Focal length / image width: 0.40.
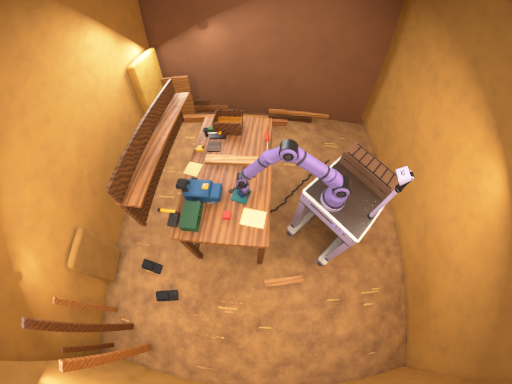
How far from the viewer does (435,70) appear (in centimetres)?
140.9

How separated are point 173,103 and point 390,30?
298.9 cm

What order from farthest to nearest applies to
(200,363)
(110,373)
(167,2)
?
(167,2), (200,363), (110,373)

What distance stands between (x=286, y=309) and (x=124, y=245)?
6.815ft

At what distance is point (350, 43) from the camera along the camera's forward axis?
215.0 centimetres

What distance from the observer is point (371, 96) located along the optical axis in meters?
3.051

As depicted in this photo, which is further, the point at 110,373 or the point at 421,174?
the point at 421,174

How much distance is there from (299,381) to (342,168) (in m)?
2.177

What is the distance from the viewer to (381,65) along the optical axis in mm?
2324

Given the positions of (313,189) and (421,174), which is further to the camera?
(421,174)

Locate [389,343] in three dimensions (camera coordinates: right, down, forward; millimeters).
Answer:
(1554, 1763, 1590)

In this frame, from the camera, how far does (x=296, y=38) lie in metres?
2.228

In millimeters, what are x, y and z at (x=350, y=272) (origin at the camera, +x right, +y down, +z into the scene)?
(1086, 925, 2085)

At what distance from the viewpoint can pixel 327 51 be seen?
233.1 cm

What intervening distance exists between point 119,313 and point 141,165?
1.833 meters

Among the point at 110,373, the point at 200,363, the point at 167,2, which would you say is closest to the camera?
the point at 110,373

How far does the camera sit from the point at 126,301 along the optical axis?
1.841 m

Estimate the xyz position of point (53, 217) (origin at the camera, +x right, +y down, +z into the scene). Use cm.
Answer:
(-178.3, 22.4, 118.8)

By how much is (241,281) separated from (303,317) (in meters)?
0.770

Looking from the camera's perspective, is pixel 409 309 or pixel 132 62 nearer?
pixel 409 309

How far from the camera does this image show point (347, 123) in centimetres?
339.7

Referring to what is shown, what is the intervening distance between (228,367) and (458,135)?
325.2 cm

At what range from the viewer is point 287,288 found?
2016mm
